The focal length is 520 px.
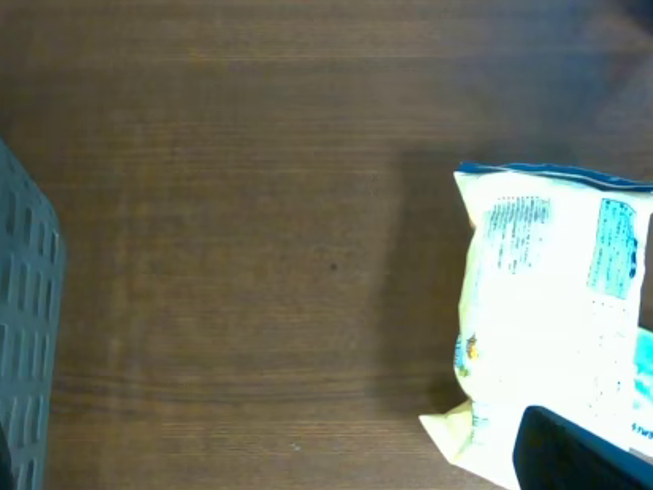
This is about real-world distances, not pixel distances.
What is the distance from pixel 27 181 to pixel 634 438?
0.41 m

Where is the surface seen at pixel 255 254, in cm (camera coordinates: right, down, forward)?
(-5.4, 0.7, 38.3)

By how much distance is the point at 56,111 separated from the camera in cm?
40.3

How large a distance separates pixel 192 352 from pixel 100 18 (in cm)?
30.0

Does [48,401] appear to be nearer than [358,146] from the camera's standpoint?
Yes

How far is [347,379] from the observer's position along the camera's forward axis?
365mm

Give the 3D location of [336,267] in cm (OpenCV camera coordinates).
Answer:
(0.6, 1.7, 38.6)

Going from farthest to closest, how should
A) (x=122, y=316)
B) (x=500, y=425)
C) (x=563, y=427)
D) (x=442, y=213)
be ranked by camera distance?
(x=442, y=213), (x=122, y=316), (x=500, y=425), (x=563, y=427)

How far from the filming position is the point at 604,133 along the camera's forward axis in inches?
16.94

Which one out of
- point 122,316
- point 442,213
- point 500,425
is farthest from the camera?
point 442,213

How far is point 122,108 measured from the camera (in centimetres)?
40.7

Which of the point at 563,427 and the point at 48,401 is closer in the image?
the point at 563,427

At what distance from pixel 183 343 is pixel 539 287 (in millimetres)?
240

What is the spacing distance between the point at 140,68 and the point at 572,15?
36.5cm

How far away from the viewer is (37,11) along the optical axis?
1.399 ft

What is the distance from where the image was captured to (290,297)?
0.38 m

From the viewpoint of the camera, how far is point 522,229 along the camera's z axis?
343mm

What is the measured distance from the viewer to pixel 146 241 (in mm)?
380

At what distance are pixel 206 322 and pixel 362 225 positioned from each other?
136 mm

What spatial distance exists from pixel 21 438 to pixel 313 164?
27.6 cm

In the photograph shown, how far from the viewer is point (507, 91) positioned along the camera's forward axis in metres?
0.43

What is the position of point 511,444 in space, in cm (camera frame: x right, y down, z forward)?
(10.7, 11.7, 31.2)

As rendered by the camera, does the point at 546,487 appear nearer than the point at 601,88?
Yes
